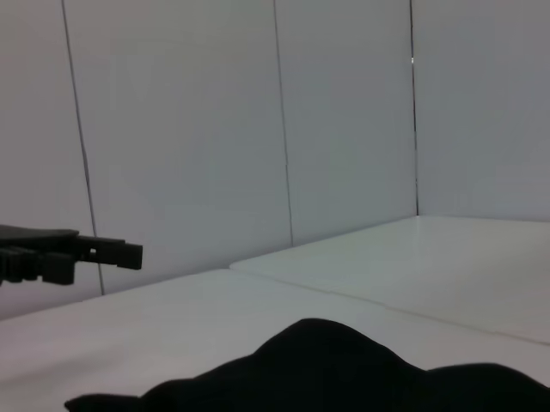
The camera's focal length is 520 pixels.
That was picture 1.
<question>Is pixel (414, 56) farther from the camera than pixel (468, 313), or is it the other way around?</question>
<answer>I think pixel (414, 56).</answer>
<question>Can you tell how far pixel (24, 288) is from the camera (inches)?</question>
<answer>Approximately 29.6 in.</answer>
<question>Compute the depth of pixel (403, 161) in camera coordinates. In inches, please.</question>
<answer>Depth: 48.7 in.</answer>
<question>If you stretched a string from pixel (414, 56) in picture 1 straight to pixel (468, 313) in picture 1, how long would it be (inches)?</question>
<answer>I'd say 31.4 in.</answer>
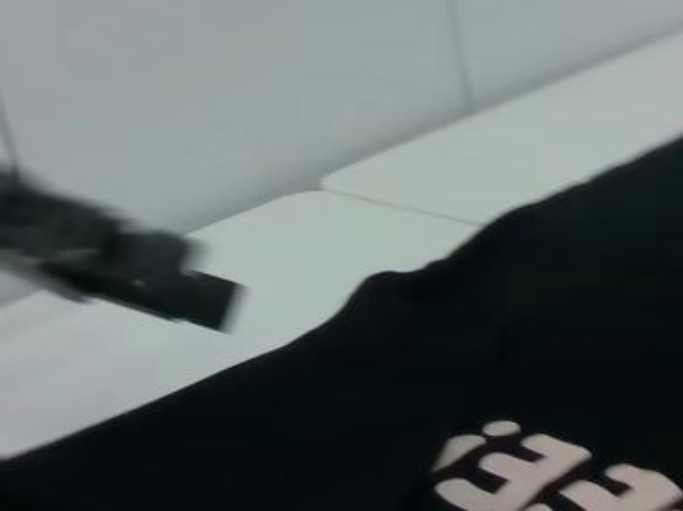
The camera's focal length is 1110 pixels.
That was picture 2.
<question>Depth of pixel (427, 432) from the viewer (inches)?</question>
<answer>18.4 in.</answer>
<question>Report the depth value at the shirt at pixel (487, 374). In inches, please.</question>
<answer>The camera is 19.8 in from the shirt at pixel (487, 374).</answer>
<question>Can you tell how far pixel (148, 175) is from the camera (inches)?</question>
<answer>Close to 32.4 in.</answer>
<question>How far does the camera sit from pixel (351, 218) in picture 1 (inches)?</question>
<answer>It's roughly 45.3 in from the lens.</answer>
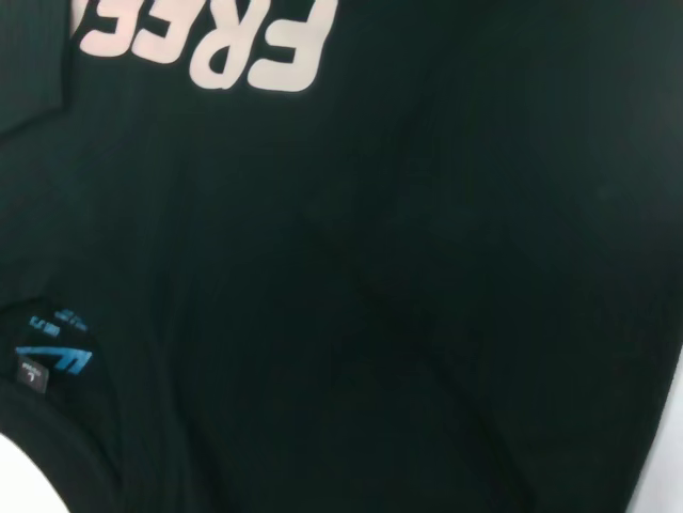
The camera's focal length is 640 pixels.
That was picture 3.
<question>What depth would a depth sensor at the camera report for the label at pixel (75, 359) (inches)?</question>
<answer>The camera is 11.5 in from the label at pixel (75, 359).</answer>
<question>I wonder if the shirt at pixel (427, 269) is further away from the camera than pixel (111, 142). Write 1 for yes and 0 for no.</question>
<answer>0</answer>
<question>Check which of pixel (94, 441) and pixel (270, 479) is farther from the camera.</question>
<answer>It would be pixel (94, 441).</answer>
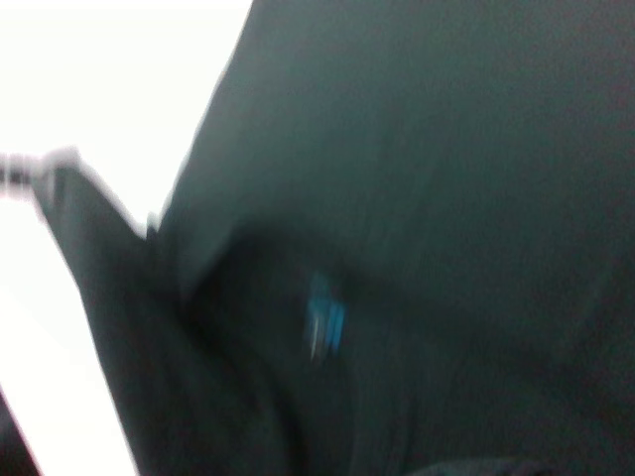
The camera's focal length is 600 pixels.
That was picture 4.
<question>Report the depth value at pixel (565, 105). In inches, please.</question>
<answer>11.2 in.</answer>
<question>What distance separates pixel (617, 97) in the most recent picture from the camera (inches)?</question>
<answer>Close to 10.7 in.</answer>
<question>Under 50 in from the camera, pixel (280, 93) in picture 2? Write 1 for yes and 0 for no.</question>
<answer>1</answer>
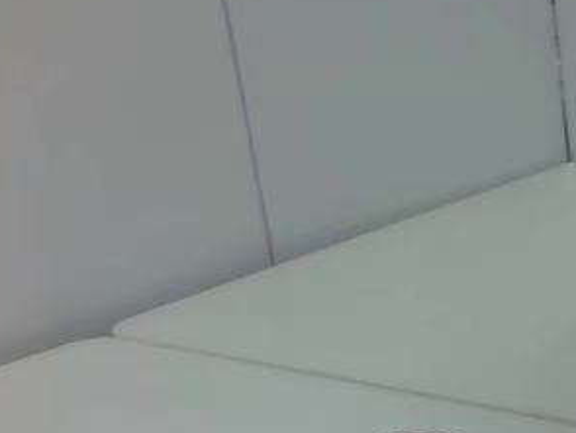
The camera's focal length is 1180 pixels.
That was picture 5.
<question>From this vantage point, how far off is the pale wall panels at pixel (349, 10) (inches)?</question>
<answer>The depth is 40.9 in.</answer>
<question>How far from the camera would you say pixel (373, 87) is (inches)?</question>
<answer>Maybe 41.8 in.</answer>
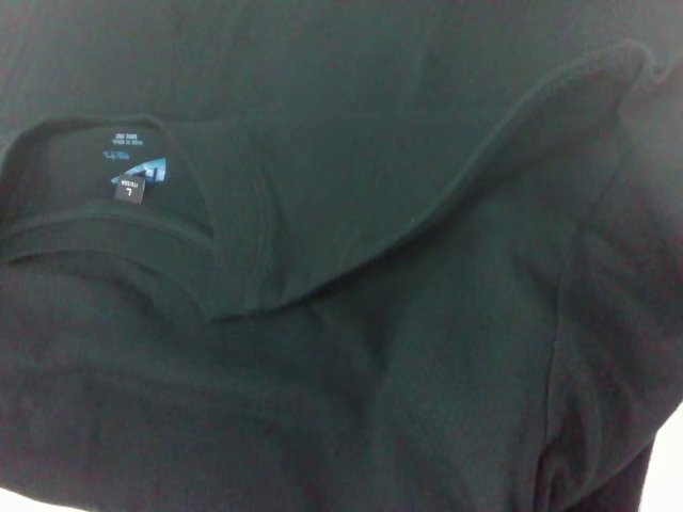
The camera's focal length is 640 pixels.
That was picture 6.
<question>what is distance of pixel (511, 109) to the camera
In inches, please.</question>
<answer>Roughly 10.2 in.</answer>
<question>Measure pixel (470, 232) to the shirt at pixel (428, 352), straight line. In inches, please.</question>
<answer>About 2.0 in, straight-line.</answer>
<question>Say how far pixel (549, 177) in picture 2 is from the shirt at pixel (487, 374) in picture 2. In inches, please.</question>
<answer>I'd say 11.2 in.</answer>
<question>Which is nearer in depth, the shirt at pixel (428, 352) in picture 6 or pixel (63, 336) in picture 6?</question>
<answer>Closer: the shirt at pixel (428, 352) in picture 6</answer>
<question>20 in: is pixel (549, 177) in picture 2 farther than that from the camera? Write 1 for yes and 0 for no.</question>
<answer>1</answer>
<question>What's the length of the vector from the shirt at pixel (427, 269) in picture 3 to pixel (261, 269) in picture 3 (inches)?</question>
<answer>Approximately 2.8 in.</answer>
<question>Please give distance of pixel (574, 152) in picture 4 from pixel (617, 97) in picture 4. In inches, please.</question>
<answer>Best guess: 1.2 in.</answer>
